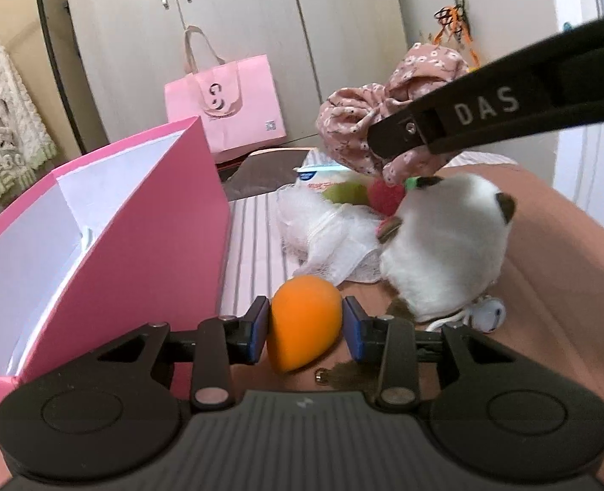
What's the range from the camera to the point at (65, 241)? 299 mm
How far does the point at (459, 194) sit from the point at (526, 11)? 597 mm
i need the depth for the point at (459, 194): 151 mm
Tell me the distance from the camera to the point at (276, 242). 278 mm
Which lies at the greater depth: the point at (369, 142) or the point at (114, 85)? the point at (114, 85)
